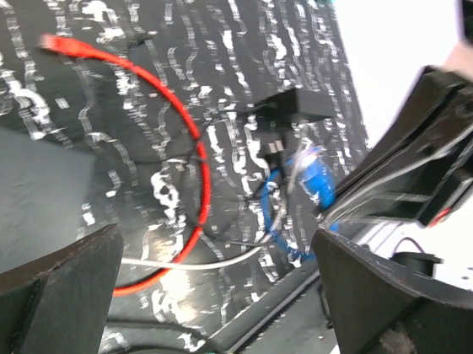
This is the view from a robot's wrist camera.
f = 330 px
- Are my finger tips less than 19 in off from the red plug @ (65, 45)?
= Yes
